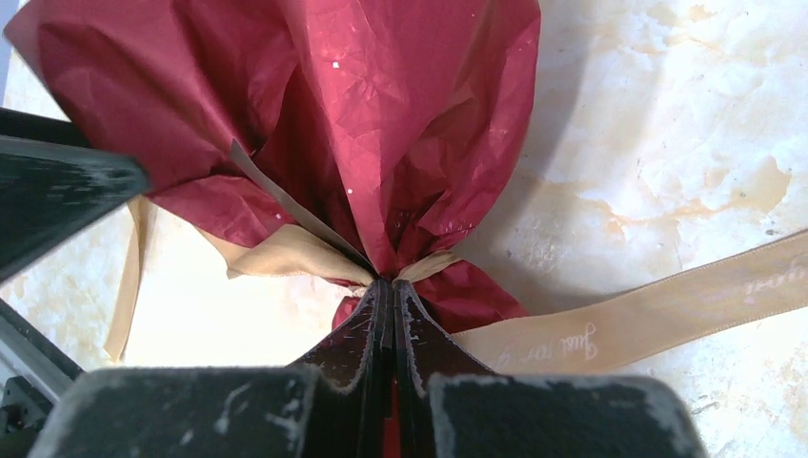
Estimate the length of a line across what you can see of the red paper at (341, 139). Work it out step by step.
True size ≈ 18.2 cm
Edges: (90, 139), (522, 139)
Size in pixels = 522 - 90 = 432 px
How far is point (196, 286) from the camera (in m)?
0.303
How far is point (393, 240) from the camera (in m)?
0.144
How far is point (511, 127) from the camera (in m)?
0.150
